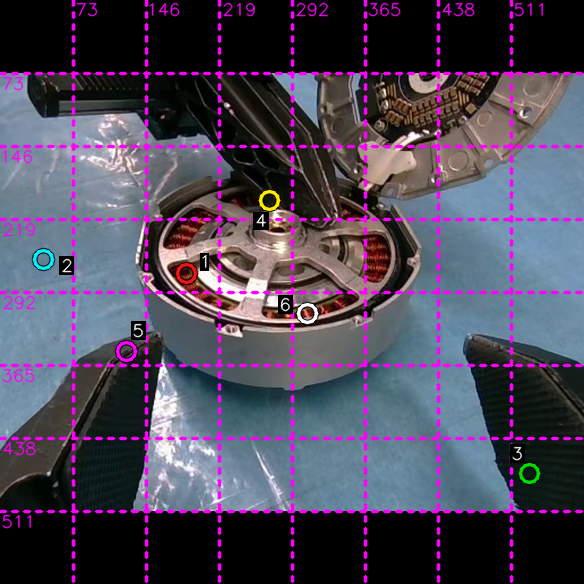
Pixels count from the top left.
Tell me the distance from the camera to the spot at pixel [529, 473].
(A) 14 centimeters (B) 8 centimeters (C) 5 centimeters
(B) 8 centimeters

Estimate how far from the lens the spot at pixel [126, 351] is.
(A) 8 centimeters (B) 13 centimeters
(A) 8 centimeters

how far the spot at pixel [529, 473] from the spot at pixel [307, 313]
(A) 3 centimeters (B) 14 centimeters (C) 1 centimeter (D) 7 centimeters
(D) 7 centimeters

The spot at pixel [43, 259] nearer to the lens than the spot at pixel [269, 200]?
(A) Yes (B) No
(B) No

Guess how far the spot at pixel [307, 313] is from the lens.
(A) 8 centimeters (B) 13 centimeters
(B) 13 centimeters

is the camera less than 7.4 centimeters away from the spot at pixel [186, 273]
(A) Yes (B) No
(B) No

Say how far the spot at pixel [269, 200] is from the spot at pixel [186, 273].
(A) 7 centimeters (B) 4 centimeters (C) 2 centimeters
(B) 4 centimeters

